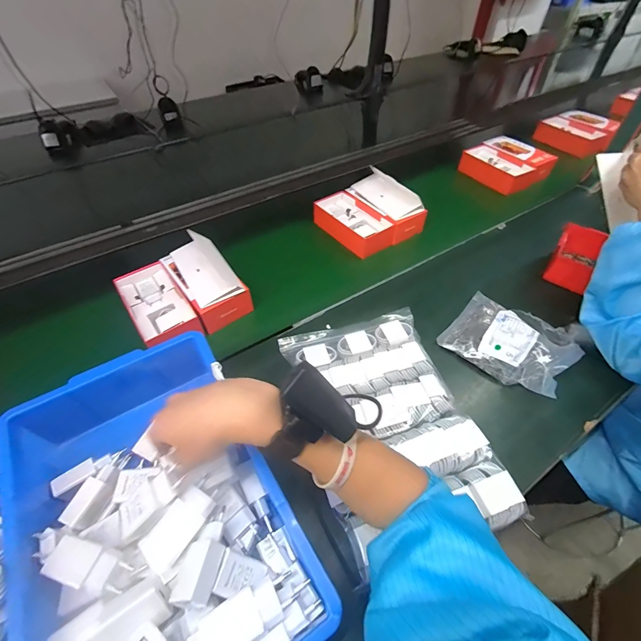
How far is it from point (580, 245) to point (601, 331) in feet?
0.821

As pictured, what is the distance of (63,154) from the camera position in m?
1.066

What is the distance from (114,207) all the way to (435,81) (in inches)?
64.75

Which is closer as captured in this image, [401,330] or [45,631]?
[45,631]

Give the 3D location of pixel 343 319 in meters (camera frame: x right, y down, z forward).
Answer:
(0.042, -0.003, 0.596)

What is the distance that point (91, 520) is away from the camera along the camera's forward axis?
37.5 cm

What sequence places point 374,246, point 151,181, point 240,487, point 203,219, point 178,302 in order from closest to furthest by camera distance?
point 240,487 < point 178,302 < point 374,246 < point 203,219 < point 151,181

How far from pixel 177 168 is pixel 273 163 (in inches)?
14.76

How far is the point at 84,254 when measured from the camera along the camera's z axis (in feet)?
2.405

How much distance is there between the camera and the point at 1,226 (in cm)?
103.9

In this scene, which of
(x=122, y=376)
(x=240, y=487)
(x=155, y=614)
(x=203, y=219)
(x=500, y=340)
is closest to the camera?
(x=155, y=614)

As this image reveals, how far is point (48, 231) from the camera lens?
115.0 cm

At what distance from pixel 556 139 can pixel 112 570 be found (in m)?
1.408

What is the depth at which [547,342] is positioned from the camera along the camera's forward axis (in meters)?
0.537

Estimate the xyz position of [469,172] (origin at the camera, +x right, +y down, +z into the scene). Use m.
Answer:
(0.416, -0.414, 0.930)

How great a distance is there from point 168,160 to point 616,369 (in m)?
1.376

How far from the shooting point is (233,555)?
0.323m

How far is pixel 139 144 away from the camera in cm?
109.9

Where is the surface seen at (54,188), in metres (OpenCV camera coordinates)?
(-0.839, -0.417, 1.052)

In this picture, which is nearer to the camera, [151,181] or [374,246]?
[374,246]

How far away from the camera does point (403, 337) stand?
1.819 ft

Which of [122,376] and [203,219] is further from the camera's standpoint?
[203,219]

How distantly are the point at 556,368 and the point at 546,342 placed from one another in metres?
0.045
